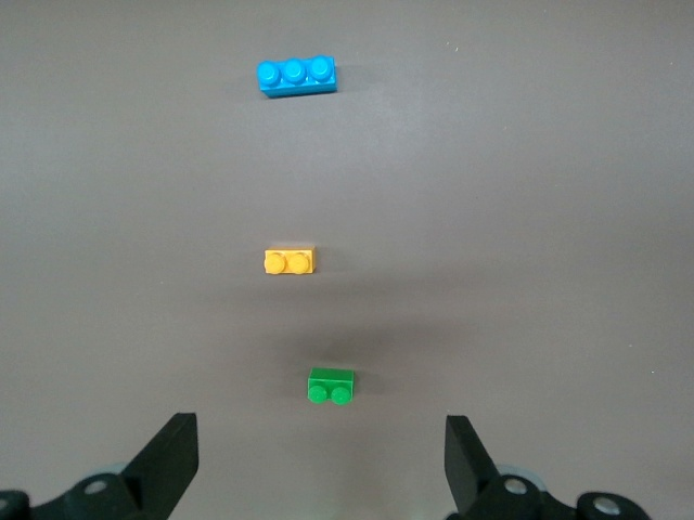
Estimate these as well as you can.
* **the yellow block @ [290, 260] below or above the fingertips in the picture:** above
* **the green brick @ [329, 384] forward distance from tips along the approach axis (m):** 0.41
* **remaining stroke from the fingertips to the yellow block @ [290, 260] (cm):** 39
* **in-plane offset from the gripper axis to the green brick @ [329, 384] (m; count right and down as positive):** -0.02, 0.14
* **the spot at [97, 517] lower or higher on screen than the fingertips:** lower
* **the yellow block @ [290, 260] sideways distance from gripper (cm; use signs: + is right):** -7
